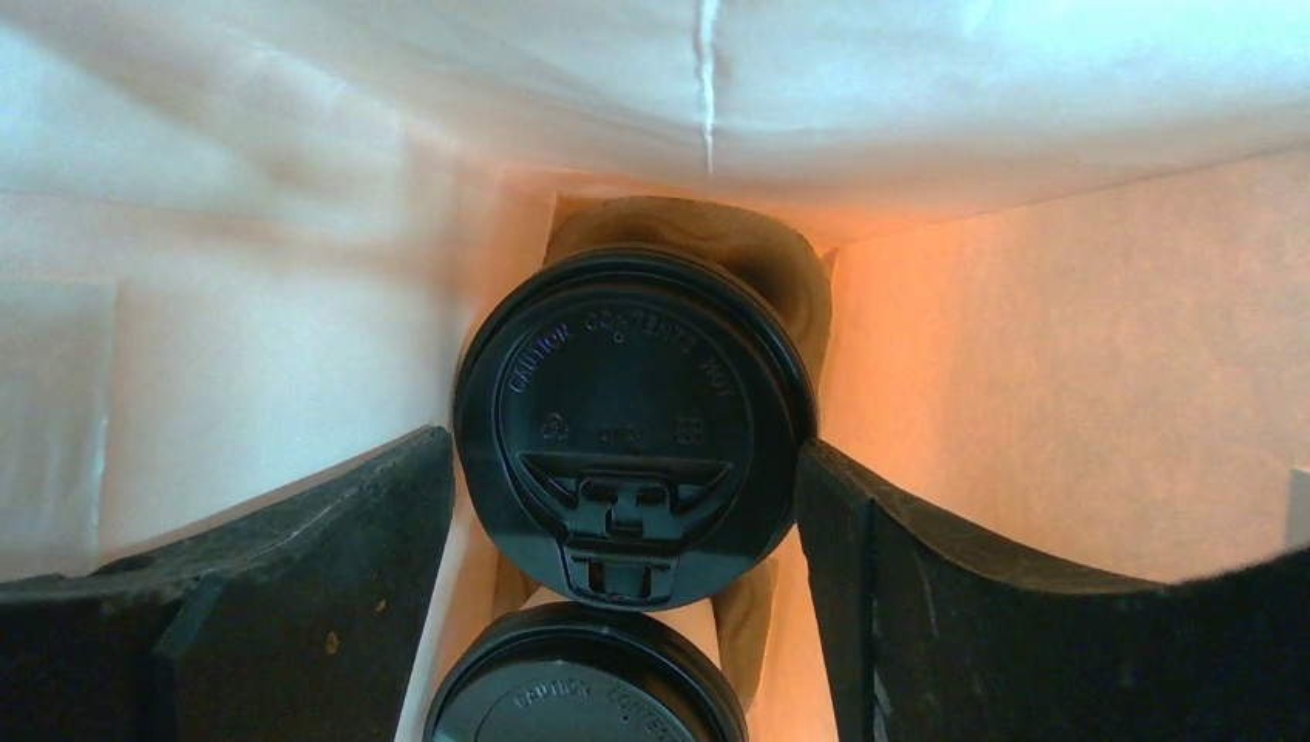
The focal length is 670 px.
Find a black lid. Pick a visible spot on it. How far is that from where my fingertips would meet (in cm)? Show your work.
Where the fingertips would meet: pixel (621, 447), depth ≈ 14.9 cm
Black lid: pixel (634, 394), depth ≈ 14.1 cm
Forward = object depth − fingertip depth = 14.1 − 14.9 = -0.8 cm
Right of the fingertips ≈ 0.3 cm
Down from the fingertips ≈ -1.2 cm
Straight-line distance = √(forward² + right² + down²) = √((-0.8)² + 0.3² + (-1.2)²) = 1.5 cm
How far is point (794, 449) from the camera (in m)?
0.138
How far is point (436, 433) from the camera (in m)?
0.143
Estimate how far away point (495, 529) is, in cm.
15.0
